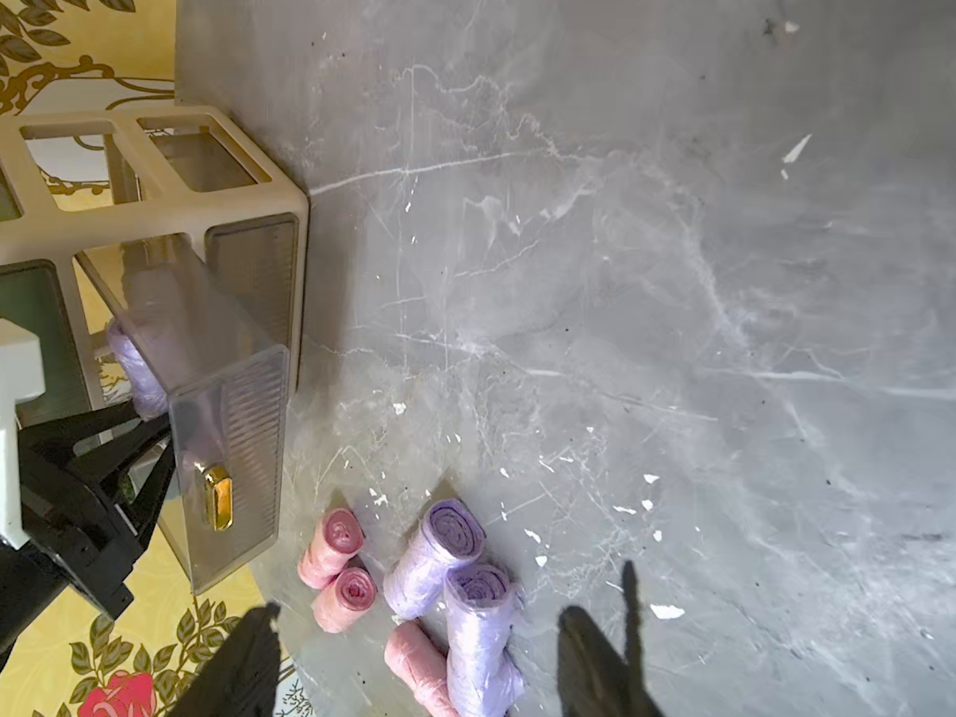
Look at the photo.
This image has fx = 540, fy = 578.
Question: If a printed copy of the photo were rotated by 180 degrees once, where would the gold handle be, left or right?
[1] left [2] right
Answer: 2

Question: After releasing the gold handle, which way in the camera image should the wrist move to get to the lilac roll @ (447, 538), right or left?
[1] left [2] right
Answer: 2

